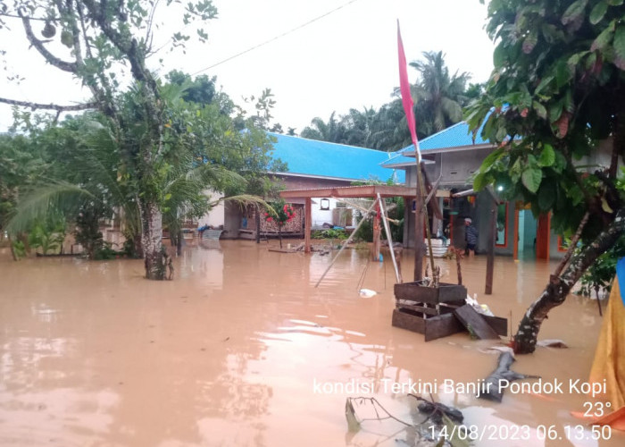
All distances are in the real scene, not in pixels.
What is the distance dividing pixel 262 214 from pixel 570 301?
15756mm

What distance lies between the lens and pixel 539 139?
4.03 m

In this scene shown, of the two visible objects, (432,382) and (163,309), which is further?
(163,309)

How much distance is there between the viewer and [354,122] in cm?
3922

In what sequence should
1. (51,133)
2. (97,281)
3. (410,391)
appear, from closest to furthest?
(410,391), (97,281), (51,133)

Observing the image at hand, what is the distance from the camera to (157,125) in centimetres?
879

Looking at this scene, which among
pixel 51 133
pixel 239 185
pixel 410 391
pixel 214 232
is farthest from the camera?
pixel 214 232

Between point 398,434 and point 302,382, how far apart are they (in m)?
1.19

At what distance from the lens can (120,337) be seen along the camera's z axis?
5547 millimetres

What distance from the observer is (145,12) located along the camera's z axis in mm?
7883

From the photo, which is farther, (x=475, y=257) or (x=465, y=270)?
(x=475, y=257)

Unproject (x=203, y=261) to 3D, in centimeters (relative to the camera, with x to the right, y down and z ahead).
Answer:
(-325, 113, 1340)

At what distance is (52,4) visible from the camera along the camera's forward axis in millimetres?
7680

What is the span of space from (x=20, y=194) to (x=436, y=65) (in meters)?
27.2

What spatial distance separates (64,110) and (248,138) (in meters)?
7.23

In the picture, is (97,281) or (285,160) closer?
(97,281)

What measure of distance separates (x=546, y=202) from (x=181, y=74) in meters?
14.7

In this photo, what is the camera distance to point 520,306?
25.5 ft

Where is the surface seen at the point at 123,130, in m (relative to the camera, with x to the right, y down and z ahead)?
(-3.77, -1.86, 9.01)

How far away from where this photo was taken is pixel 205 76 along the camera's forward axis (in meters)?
25.1

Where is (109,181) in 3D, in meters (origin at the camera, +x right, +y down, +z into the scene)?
(-4.84, -1.01, 10.74)

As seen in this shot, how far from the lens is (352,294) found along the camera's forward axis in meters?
8.52

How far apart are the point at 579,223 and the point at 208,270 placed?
8.90 metres
